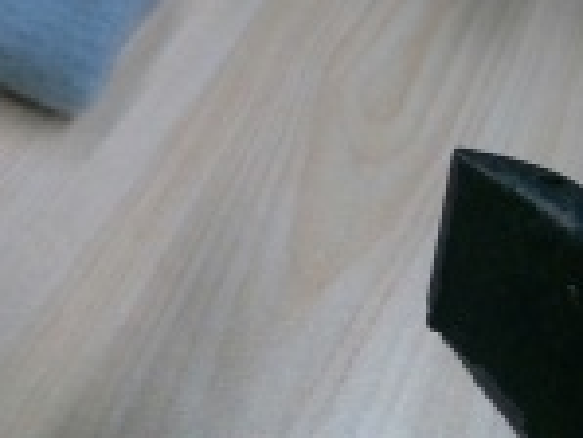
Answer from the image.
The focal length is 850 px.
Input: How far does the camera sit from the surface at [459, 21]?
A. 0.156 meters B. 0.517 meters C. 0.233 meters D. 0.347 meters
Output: C.
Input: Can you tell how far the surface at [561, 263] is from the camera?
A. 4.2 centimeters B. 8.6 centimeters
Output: B.
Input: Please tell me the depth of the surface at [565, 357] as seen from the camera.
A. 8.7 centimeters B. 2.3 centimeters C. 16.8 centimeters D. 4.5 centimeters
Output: A.
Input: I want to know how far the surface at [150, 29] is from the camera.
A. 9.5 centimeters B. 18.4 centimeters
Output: B.
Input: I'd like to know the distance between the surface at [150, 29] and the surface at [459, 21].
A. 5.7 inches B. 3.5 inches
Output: B.
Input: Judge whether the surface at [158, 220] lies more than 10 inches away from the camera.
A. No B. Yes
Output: A.
